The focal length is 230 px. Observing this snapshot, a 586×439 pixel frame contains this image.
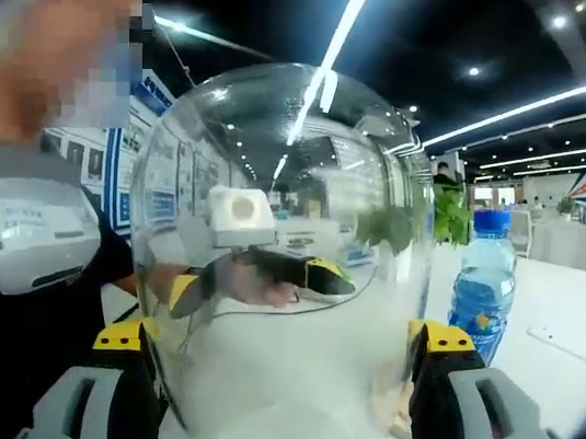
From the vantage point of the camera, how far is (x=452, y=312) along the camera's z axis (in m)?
0.174

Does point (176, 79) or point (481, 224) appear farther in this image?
point (176, 79)

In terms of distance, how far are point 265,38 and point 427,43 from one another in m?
1.887

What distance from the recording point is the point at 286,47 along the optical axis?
2185 millimetres

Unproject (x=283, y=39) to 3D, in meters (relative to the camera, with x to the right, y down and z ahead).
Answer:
(-0.091, -2.034, 2.054)

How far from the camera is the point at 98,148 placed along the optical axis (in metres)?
1.210

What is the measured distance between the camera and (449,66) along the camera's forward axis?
76.69 inches

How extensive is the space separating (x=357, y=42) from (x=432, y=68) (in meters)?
1.072

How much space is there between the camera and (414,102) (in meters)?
2.989

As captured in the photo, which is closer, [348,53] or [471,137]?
[348,53]

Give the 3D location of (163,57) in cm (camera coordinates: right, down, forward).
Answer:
(-150.5, -189.3, 190.7)

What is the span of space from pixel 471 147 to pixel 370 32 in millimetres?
3481

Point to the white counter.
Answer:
(571, 313)

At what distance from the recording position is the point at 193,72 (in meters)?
2.580

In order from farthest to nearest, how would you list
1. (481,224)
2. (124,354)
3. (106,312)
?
(106,312) → (481,224) → (124,354)

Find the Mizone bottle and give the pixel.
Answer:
[483, 286]

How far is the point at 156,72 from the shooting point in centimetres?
192.7

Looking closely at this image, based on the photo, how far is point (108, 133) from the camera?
1.324 meters

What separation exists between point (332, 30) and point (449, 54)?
1.464 meters
